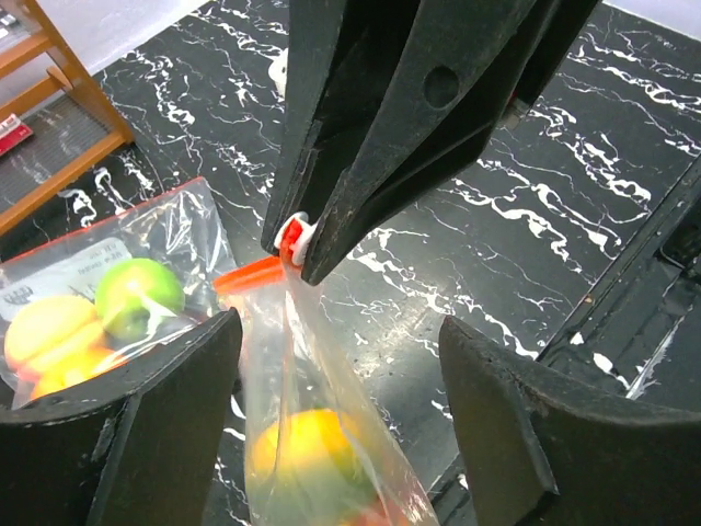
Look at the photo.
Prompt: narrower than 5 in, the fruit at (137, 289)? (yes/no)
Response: Yes.

